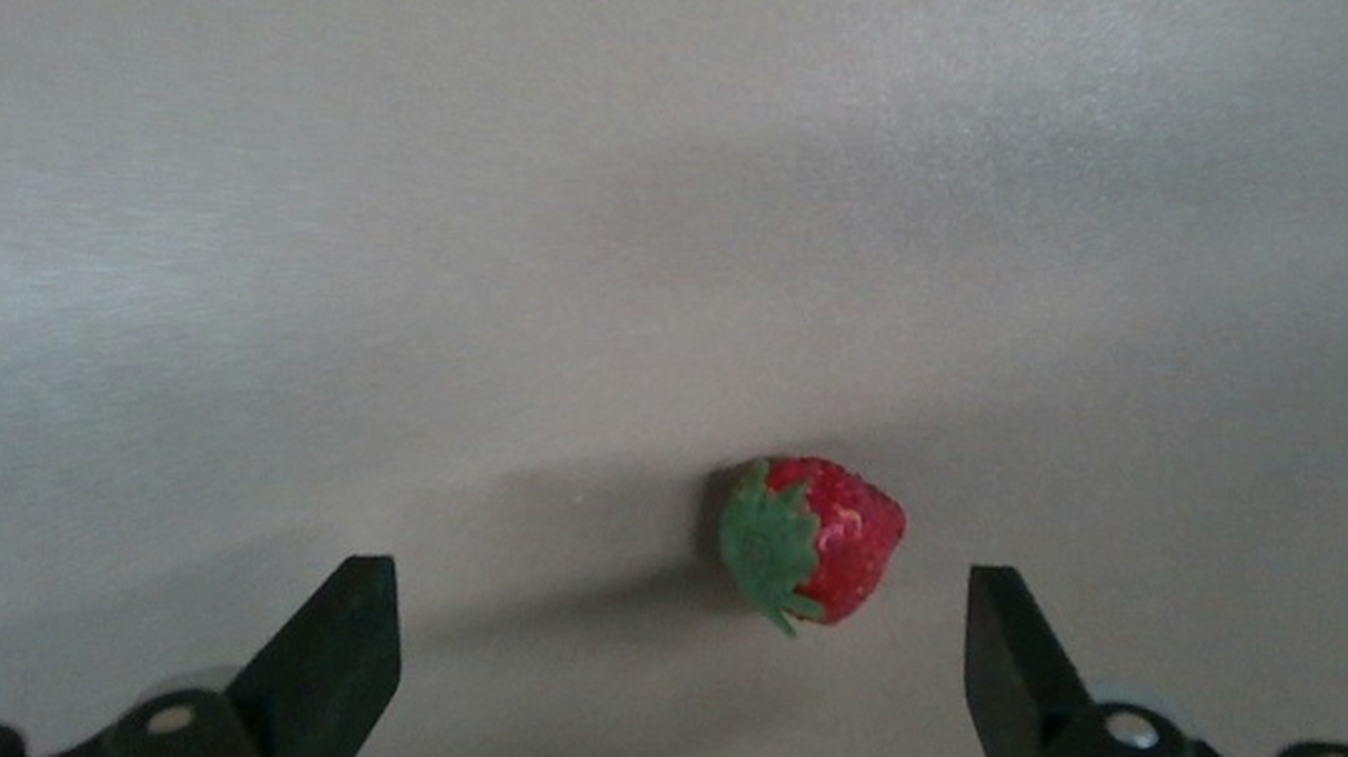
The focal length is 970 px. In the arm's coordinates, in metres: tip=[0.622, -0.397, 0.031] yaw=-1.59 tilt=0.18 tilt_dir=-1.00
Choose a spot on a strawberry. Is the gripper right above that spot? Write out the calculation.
Strawberry: at (812, 530)
Where the gripper would land: (670, 559)
Error right in the picture ≈ 0.026 m
Error up in the picture ≈ 0.009 m
Picture right, in the arm's axes = (cos(yaw), sin(yaw)) = (cos(-1.59), sin(-1.59)) = (-0.019, -1.000)
Picture up, in the arm's axes = (-sin(yaw), cos(yaw)) = (1.000, -0.019)
Move = error right × picture right + error up × picture up = 0.026 × (-0.019, -1.000) + 0.009 × (1.000, -0.019) = (0.009, -0.026) m
Target = tip + move = (0.622, -0.397) + (0.009, -0.026) = (0.631, -0.423) m
Length of the move = √(0.009² + (-0.026)²) = 0.028 m
Lined up (within 0.02 m)? 0.028 ≥ 0.02, so no
